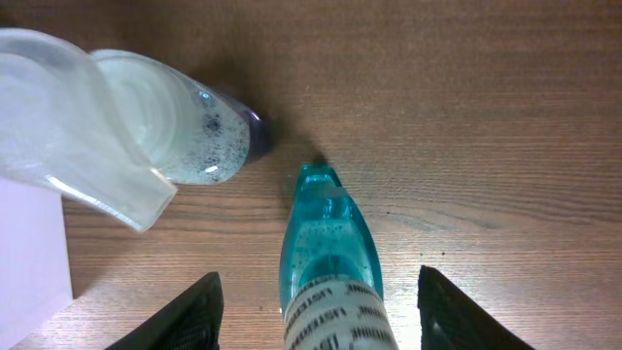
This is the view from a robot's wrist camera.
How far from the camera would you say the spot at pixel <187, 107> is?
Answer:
4.5 inches.
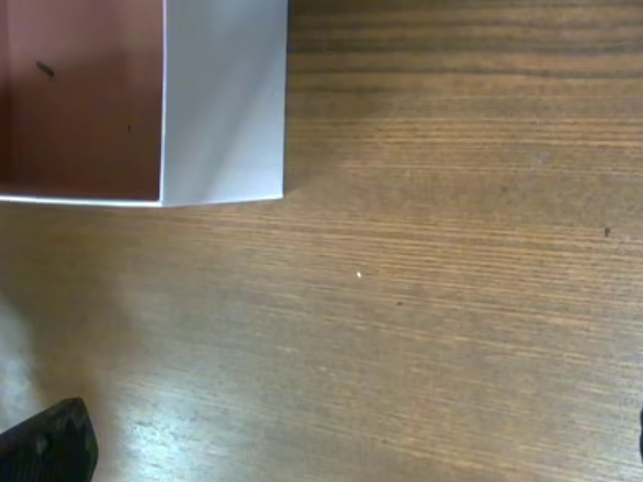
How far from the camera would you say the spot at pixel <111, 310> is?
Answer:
12.9 inches.
